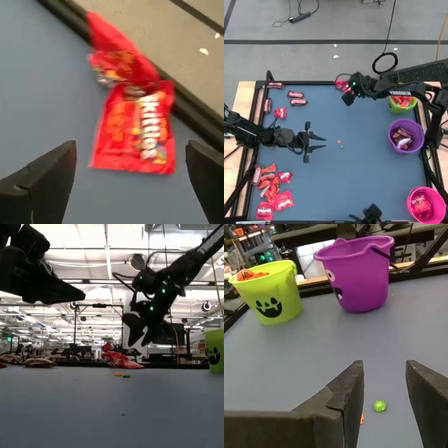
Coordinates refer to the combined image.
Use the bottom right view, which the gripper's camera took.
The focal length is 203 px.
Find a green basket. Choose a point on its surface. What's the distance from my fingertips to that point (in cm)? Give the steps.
Where the fingertips would meet: at (385, 373), depth ~ 11.0 cm
Green basket: at (269, 290), depth ~ 43.0 cm
Forward = object depth - fingertip depth = 43.0 - 11.0 = 32.0 cm
Right of the fingertips ~ -21.8 cm
Down from the fingertips ~ -12.1 cm
Total distance = sqrt(forward**2 + right**2 + down**2) = sqrt(32.0**2 + (-21.8)**2 + (-12.1)**2) = 40.6 cm
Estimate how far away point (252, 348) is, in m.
0.408
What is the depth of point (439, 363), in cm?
28.8
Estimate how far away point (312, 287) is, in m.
0.614
